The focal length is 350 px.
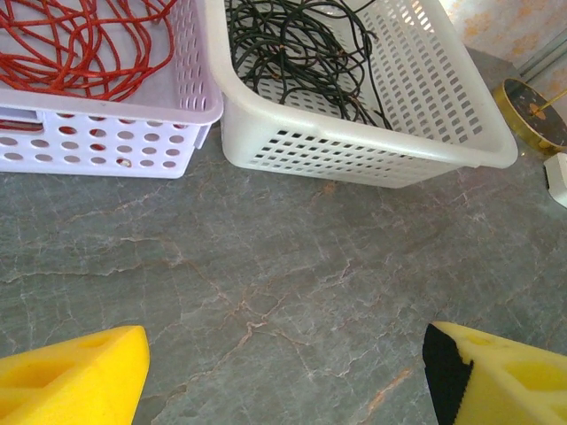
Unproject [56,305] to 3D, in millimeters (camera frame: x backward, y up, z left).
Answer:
(-197, -53, 127)

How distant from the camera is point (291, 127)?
0.200 meters

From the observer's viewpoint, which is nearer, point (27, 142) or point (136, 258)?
point (27, 142)

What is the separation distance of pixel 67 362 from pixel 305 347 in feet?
0.642

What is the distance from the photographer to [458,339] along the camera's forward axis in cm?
7.8

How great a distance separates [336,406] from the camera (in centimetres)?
23.5

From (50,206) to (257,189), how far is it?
148mm

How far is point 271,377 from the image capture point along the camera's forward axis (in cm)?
22.7

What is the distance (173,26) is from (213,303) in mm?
248

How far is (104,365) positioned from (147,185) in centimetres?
19.6

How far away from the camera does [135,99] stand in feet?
0.913

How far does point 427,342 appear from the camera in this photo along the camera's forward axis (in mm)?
91

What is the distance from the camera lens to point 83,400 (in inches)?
2.67

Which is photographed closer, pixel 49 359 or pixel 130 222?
pixel 49 359

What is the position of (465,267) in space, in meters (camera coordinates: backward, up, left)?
(-0.355, -0.056, -0.191)

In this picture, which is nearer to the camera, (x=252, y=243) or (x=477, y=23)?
(x=252, y=243)

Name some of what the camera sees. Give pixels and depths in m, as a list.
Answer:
- lavender basket [89,146]: 0.206 m
- white basket [354,155]: 0.260 m

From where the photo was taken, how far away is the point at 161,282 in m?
0.227
